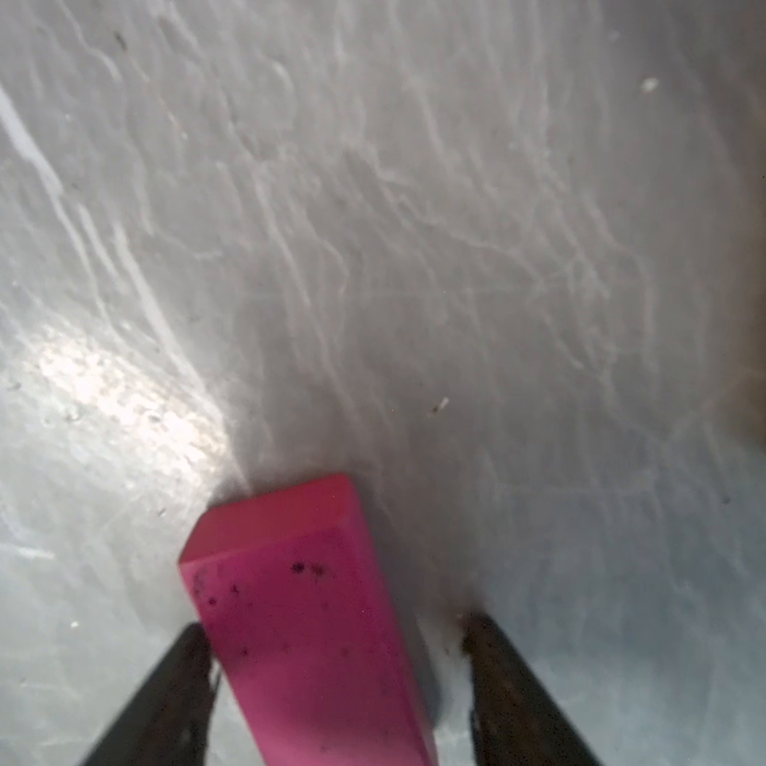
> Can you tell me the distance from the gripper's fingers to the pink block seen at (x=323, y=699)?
1.4 centimetres
